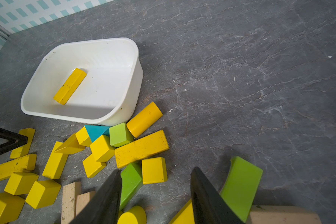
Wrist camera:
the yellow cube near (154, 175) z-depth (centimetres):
17.5
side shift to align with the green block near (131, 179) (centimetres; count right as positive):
-3.4
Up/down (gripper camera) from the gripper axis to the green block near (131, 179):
down
